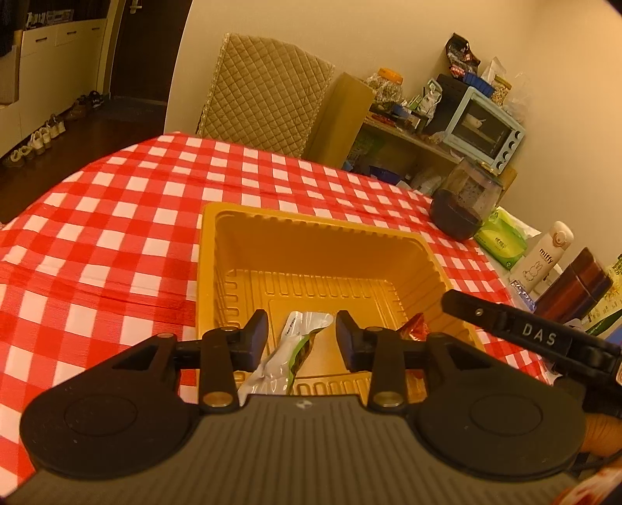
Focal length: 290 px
Q: At which pixel can you see the white bottle, and how far away, in mm?
A: (544, 256), 456mm
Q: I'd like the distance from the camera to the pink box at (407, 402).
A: This photo doesn't show any pink box.
Q: Range to point (433, 331)?
A: 303mm.
Q: Looking at this photo, what's the depth of point (336, 11)?
A: 939mm.
Q: From the camera, how far is the white-and-green snack packet?
A: 224mm.
